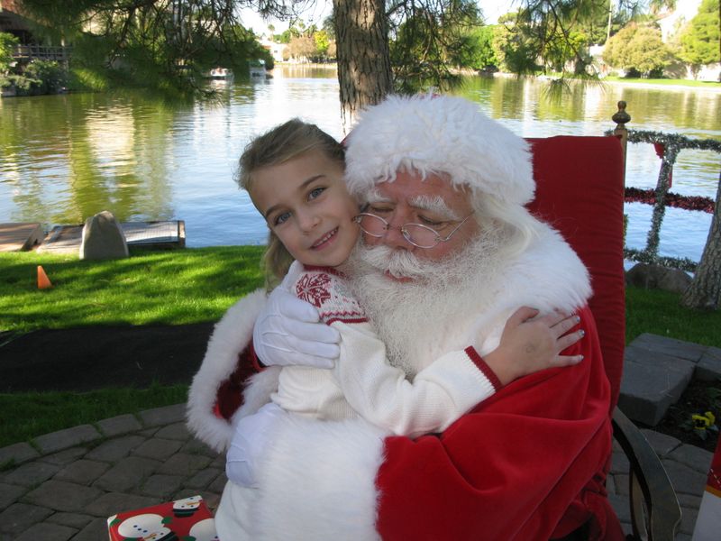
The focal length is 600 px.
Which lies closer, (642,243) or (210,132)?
(642,243)

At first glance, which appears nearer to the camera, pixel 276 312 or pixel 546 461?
pixel 546 461

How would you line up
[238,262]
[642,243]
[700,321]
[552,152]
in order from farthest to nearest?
1. [642,243]
2. [238,262]
3. [700,321]
4. [552,152]

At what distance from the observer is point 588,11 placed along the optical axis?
5434 mm

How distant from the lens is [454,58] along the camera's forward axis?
640 cm

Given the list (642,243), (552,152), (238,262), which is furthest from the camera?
(642,243)

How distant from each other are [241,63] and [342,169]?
4449mm

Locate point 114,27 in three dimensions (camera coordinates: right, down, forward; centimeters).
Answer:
(-221, -218, 539)

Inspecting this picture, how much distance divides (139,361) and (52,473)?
1504 millimetres

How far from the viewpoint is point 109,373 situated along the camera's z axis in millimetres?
4480

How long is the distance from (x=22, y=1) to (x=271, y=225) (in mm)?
4135

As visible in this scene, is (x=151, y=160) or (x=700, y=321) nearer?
(x=700, y=321)

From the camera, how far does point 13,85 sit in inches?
1481

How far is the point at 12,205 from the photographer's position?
13547 mm

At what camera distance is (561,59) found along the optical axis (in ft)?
19.2

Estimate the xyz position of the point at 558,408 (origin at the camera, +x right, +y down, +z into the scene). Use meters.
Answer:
(0.48, 0.34, 1.47)

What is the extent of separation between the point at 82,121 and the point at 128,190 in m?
15.8

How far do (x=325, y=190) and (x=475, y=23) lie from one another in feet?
17.1

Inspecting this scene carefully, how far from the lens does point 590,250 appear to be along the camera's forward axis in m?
2.31

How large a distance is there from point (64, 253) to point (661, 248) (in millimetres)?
8764

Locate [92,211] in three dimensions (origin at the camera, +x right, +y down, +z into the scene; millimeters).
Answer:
(-5877, -1294, 13195)

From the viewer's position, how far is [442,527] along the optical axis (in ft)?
4.29

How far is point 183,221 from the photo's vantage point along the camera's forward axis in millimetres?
11109
